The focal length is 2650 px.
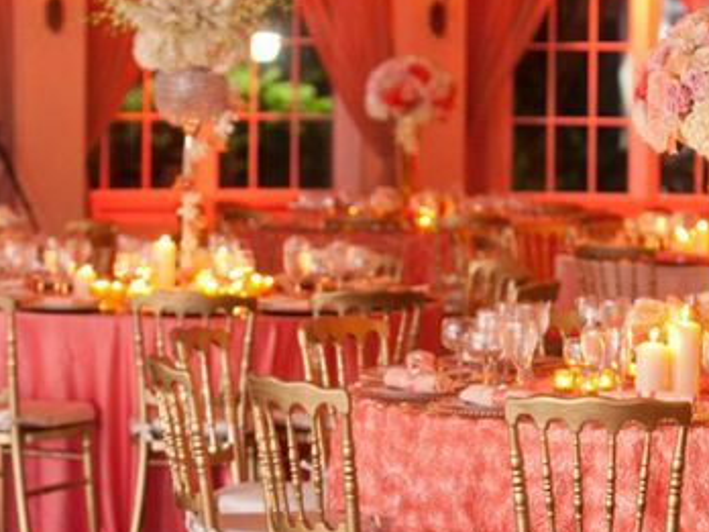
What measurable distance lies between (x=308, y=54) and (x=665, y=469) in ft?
39.2

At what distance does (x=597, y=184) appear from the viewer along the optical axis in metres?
17.8

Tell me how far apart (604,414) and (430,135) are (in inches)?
454

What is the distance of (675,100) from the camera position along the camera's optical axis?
6.80 meters

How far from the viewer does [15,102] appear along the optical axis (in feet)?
53.8

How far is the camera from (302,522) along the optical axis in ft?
19.9

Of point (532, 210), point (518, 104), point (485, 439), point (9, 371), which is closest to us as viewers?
point (485, 439)

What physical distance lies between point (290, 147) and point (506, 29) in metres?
1.63

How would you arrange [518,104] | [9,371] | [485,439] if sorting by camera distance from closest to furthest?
[485,439], [9,371], [518,104]

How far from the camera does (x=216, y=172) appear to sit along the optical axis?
17388mm

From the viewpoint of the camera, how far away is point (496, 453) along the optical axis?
20.1 ft

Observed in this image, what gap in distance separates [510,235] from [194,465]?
7.13m

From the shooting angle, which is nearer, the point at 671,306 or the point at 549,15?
the point at 671,306

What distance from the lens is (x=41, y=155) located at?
16.4 meters

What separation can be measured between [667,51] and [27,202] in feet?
32.3

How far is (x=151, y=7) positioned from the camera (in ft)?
30.6

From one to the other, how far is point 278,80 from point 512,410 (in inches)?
477

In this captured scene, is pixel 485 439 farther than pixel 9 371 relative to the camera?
No

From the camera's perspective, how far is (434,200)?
47.9 ft

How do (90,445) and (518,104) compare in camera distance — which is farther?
(518,104)

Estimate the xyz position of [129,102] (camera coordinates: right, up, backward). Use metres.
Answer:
(-1.46, 1.05, -17.25)

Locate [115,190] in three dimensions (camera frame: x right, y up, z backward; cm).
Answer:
(-153, 48, -1701)

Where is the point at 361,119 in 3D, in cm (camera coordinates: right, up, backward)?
(5, 95, -1718)
